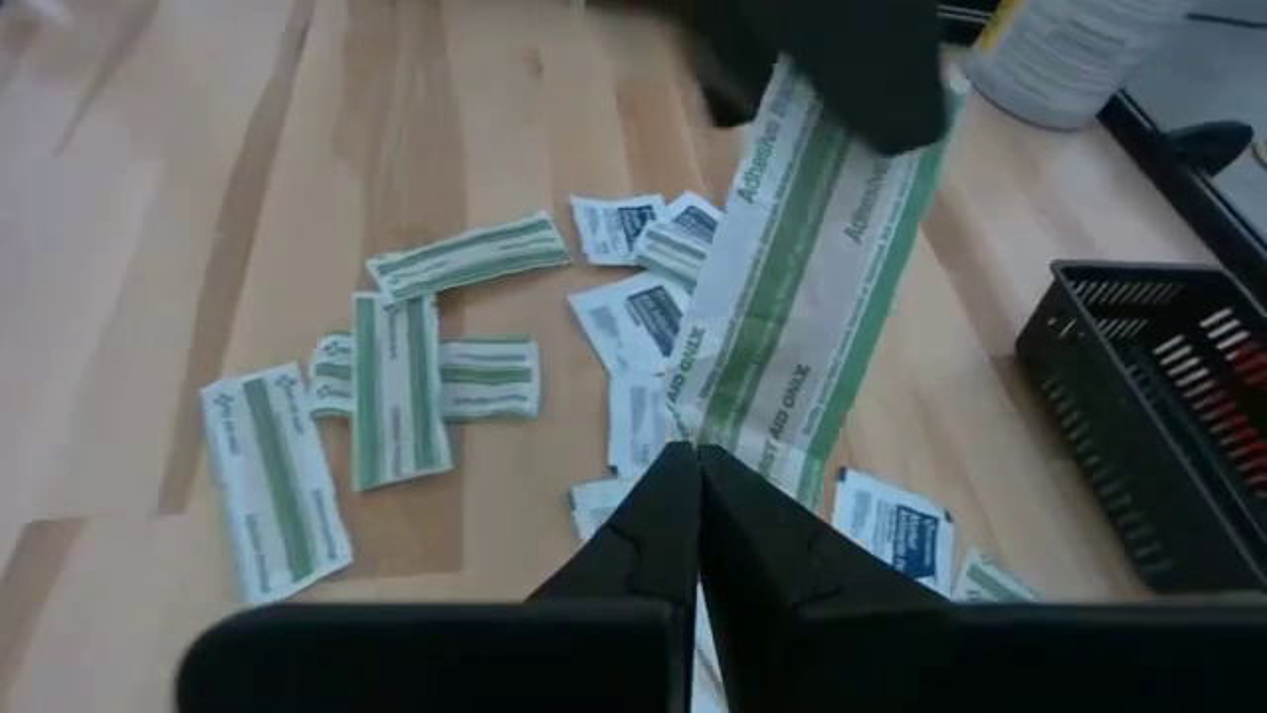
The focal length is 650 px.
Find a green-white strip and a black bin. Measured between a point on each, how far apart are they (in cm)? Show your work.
Green-white strip: at (521, 246), depth ≈ 30.6 cm
Black bin: at (1141, 343), depth ≈ 34.7 cm
Gap in the image plane ≈ 33.3 cm
Depth gap = 34.7 - 30.6 = 4.1 cm
Straight-line distance = sqrt(gap in the image plane^2 + depth gap^2) = sqrt(33.3^2 + 4.1^2) = 33.6 cm
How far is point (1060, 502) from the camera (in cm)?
28.4
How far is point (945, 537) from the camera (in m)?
0.263
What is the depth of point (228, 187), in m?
0.296
